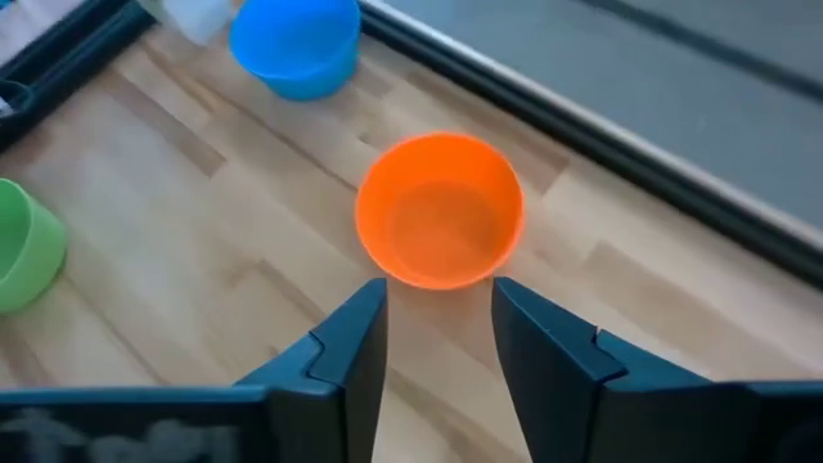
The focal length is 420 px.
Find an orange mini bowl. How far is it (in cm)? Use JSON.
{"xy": [439, 230], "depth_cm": 33.7}
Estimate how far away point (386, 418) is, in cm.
29.3
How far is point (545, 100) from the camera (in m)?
0.355
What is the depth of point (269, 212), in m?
0.363
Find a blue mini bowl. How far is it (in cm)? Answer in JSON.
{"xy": [296, 46], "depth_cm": 42.0}
